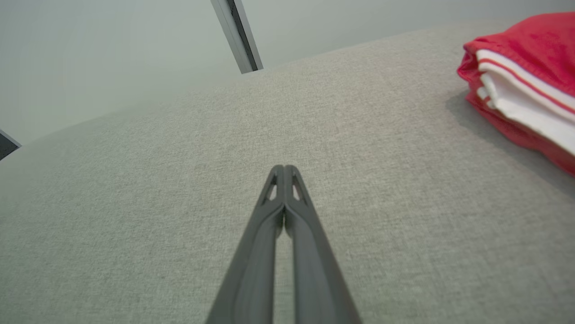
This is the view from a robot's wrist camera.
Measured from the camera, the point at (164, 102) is 14.6 inches away.
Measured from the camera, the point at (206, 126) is 10.2 inches away.
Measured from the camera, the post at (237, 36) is 23.7 inches away.
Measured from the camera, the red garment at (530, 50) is 5.2 inches away.
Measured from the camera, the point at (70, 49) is 23.3 inches away.
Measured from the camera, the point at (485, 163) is 5.6 inches away.
